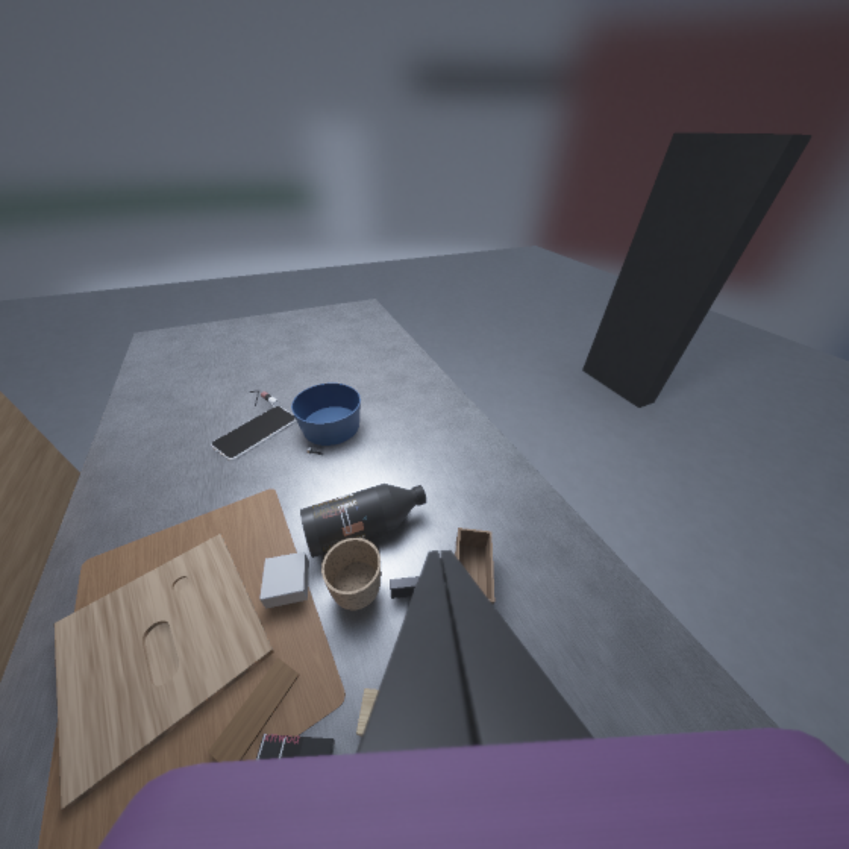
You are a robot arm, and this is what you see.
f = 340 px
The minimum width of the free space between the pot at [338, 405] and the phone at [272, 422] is 15 mm.
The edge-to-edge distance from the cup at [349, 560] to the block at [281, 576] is 26 mm.
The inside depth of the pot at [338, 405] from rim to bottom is 55 mm.
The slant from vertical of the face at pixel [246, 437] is 90 deg.
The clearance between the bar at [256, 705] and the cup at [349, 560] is 75 mm.
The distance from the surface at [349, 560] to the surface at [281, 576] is 85 mm.
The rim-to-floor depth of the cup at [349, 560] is 52 mm.
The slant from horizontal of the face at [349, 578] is 0 deg.
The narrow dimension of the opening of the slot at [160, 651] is 27 mm.
